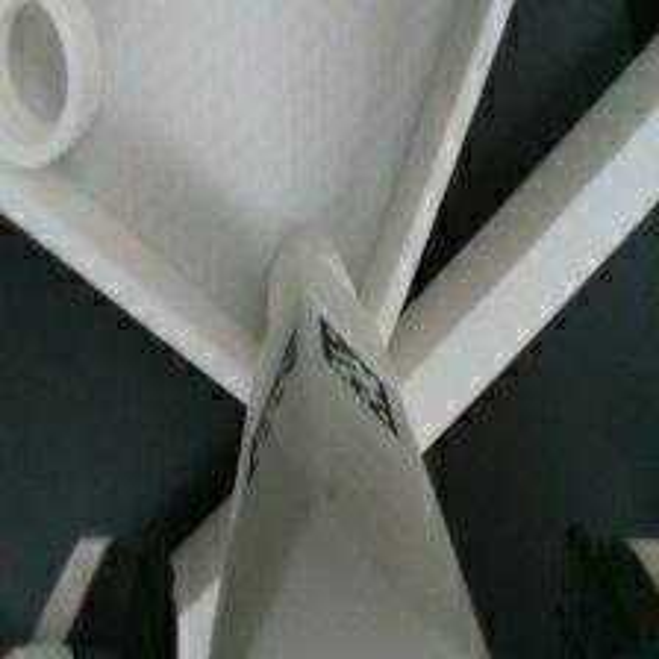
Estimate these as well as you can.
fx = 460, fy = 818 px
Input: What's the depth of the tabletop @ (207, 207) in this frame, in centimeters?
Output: 18.0
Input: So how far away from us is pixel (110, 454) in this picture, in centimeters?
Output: 19.4
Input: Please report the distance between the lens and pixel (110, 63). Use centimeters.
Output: 16.5
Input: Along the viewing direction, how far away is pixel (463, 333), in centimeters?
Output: 18.1
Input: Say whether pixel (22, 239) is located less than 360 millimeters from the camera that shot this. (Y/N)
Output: Y.
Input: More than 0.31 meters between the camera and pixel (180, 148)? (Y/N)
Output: N.
